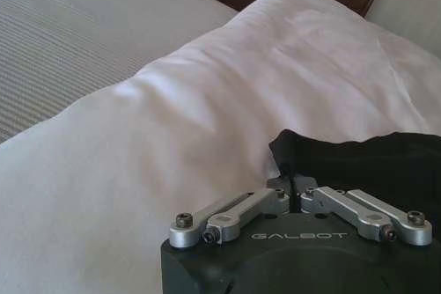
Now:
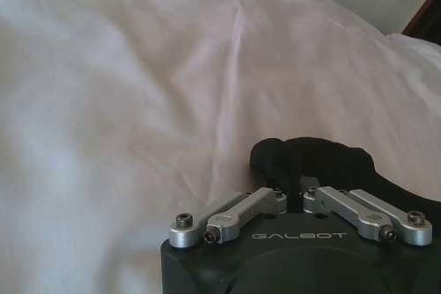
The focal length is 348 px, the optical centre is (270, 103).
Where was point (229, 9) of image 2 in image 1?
[387, 72]
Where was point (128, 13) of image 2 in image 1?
[344, 77]
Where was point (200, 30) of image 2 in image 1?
[381, 87]
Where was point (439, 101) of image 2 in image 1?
out of view
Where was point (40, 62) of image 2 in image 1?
[335, 104]
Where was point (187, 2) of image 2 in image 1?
[363, 68]
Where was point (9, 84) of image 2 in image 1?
[333, 113]
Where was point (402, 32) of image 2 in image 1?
out of view
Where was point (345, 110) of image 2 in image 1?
out of view
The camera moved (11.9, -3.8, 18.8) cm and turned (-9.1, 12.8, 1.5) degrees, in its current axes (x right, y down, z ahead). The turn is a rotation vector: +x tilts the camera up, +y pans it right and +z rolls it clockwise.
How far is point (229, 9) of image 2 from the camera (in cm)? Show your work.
Same point in image 1: (387, 72)
Lens distortion: small
Without the rotation = (387, 72) rotated by (9.1, -12.8, -1.5) degrees = (306, 16)
Disparity in x = 306 - 229 = 77 px
Pixels from centre = 306 - 270 = 36 px
Depth = (focal length * move right - pixels from centre * move ahead) / disparity = (348 * 11.9 - 36 * 18.8) / 77 = (4141.2 - 676.8) / 77 = 3464.4 / 77 = 45.0 cm
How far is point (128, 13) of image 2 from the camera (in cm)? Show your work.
Same point in image 1: (344, 77)
Lens distortion: small
Without the rotation = (344, 77) rotated by (9.1, -12.8, -1.5) degrees = (264, 20)
Disparity in x = 264 - 128 = 136 px
Pixels from centre = 264 - 270 = -6 px
Depth = (focal length * move right - pixels from centre * move ahead) / disparity = (348 * 11.9 - (-6) * 18.8) / 136 = (4141.2 - (-112.8)) / 136 = 4254 / 136 = 31.3 cm
